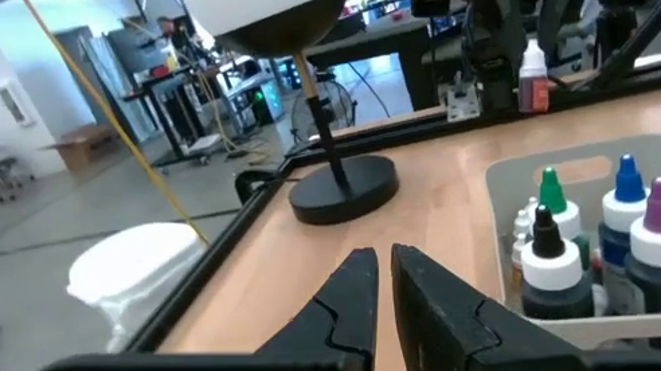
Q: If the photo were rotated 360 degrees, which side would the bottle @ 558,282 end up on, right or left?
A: right
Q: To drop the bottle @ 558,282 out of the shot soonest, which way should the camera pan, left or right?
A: left
